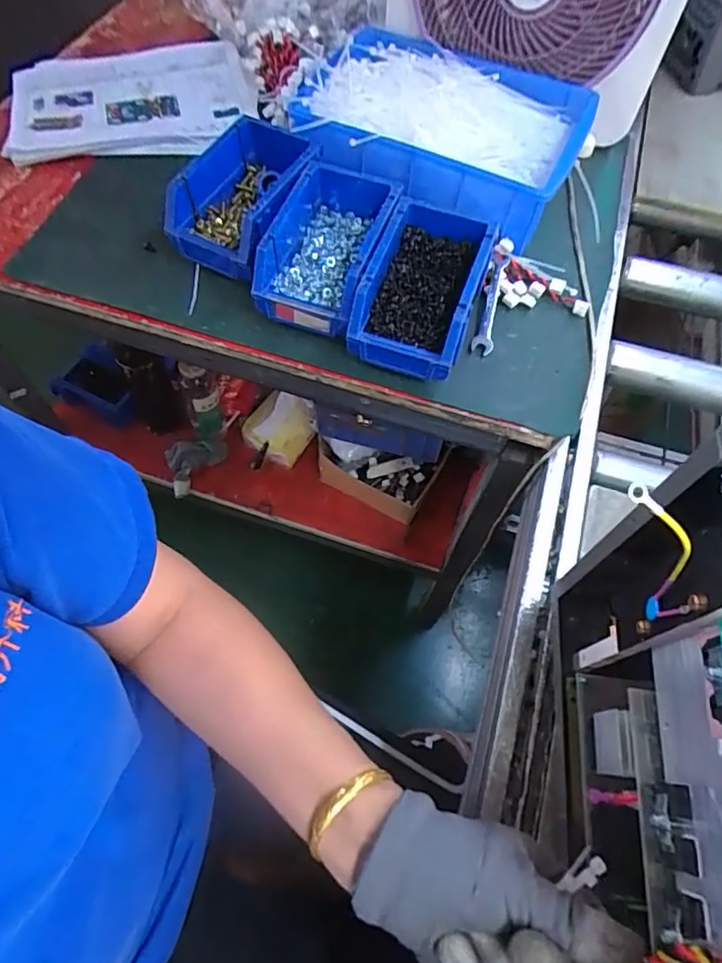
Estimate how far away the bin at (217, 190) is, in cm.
57.7
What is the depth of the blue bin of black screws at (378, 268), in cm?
53.0
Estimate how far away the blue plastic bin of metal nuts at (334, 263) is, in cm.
54.2
